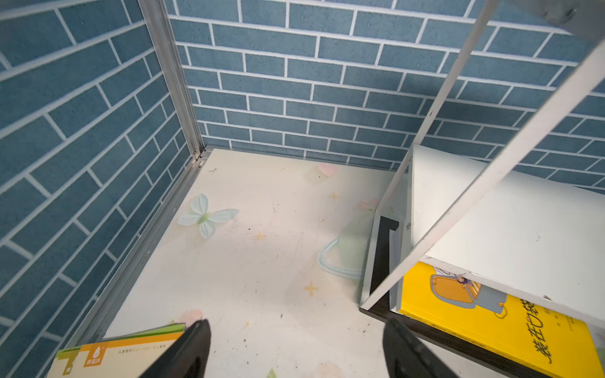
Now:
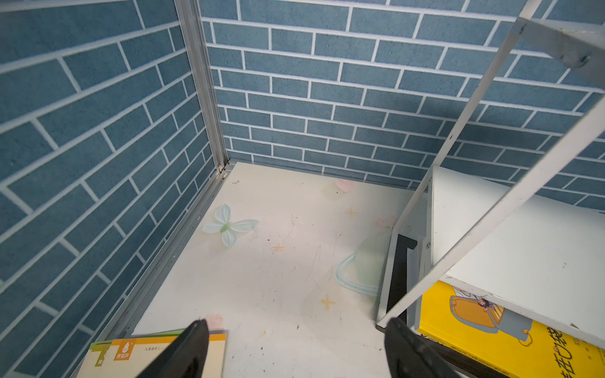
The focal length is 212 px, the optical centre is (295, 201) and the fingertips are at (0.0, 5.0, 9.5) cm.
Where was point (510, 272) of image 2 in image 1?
[488, 249]
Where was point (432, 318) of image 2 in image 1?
[413, 298]
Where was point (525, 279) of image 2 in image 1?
[502, 255]
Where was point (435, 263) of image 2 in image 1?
[415, 244]
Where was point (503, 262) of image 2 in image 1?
[481, 240]
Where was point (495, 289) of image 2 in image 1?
[474, 267]
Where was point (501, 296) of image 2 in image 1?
[479, 273]
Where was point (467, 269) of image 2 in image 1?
[446, 249]
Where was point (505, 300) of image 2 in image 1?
[482, 277]
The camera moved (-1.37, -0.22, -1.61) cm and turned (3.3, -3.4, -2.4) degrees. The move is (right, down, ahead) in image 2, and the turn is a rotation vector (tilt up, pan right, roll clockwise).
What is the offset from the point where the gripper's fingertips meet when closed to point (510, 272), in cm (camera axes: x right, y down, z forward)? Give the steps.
In image 1: (488, 249)
Lens distortion: small
Without the rotation = (488, 249) rotated by (-3.3, 3.4, 2.4) degrees = (513, 274)
Shift in x = 513 − 510 = 3 px, too small to triangulate
Estimated depth ≈ 22.2 cm
Right of the camera ≈ 22.7 cm
Down from the camera ≈ 6.9 cm
From the fingertips = (right, down, depth) − fingertips = (22.7, 6.9, 22.2) − (0.0, 5.0, 9.5) = (22.7, 1.9, 12.7) cm
If I closed now, would that point be between the fingertips? no
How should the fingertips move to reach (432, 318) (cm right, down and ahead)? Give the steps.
In image 1: (413, 298)
Lens distortion: small
Without the rotation = (413, 298) rotated by (-3.3, 3.4, 2.4) degrees = (429, 323)
Shift in y = 323 − 318 = 5 px, too small to triangulate
Estimated depth ≈ 26.6 cm
Right of the camera ≈ 17.3 cm
Down from the camera ≈ 13.7 cm
From the fingertips = (right, down, depth) − fingertips = (17.3, 13.7, 26.6) − (0.0, 5.0, 9.5) = (17.3, 8.7, 17.1) cm
If I closed now, would that point be between the fingertips? no
